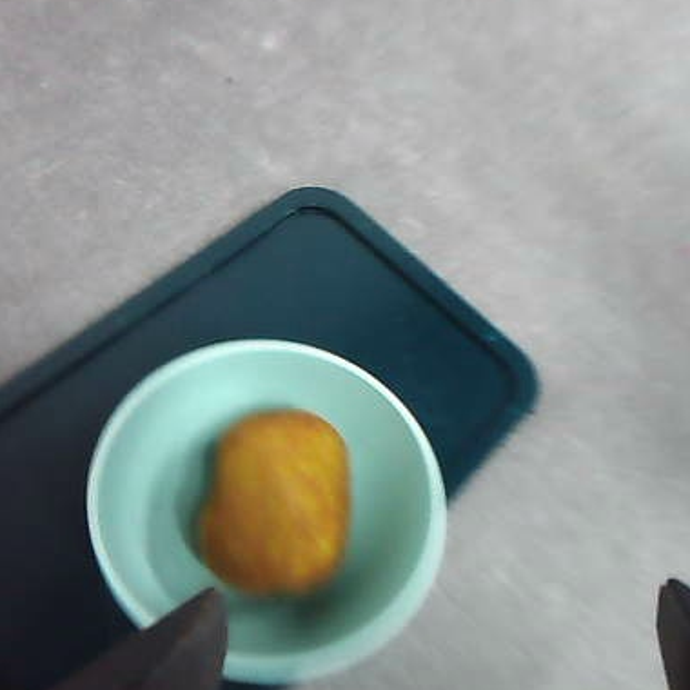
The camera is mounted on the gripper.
- What's the distance from my viewpoint to the yellowish fruit?
- About 30.2 cm
- What's the distance from my viewpoint to the plate?
- About 30.4 cm
- What's the distance from my viewpoint to the teal bowl?
- About 30.5 cm
- Does the width of the yellowish fruit exceed 10 cm?
- No
- Judging from the image, how far is the teal bowl located at (142,449) from the plate located at (391,581)?
- About 10.4 cm
